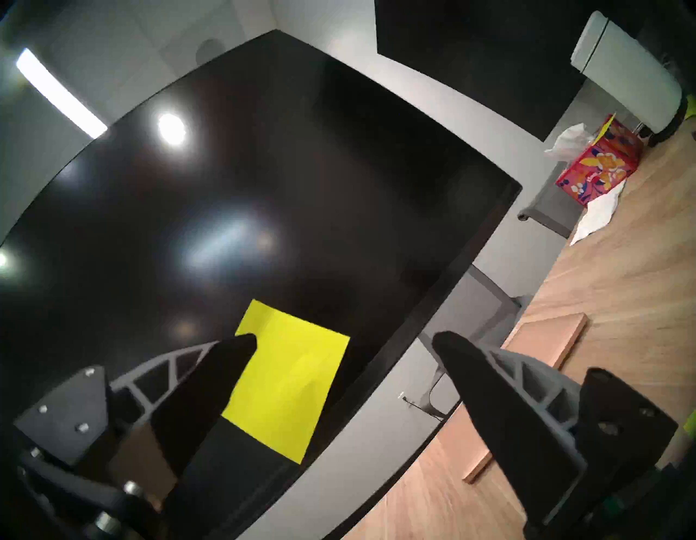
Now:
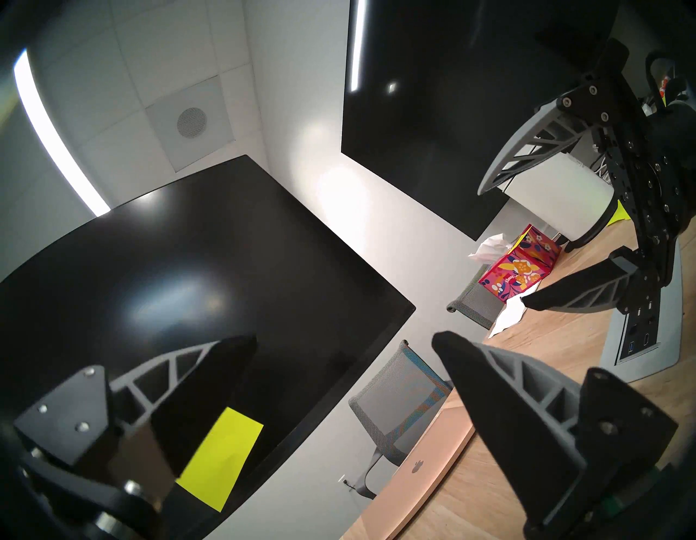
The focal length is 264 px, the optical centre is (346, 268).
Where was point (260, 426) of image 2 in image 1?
[346, 339]
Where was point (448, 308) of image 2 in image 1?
[520, 216]
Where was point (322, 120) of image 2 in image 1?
[350, 23]
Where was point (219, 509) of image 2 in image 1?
[298, 459]
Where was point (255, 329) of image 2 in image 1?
[320, 222]
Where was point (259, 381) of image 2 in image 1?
[335, 285]
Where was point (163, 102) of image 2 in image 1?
[177, 41]
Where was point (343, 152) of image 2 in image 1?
[380, 52]
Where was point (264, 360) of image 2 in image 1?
[337, 258]
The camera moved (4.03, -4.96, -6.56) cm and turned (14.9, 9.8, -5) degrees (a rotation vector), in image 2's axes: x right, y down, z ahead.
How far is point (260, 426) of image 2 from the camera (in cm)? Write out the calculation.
Match in image 1: (346, 339)
Lens distortion: too large to triangulate
Depth by eye ≈ 20.7 cm
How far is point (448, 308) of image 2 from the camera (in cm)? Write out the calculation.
Match in image 1: (520, 216)
Lens distortion: too large to triangulate
Depth by eye ≈ 97.4 cm
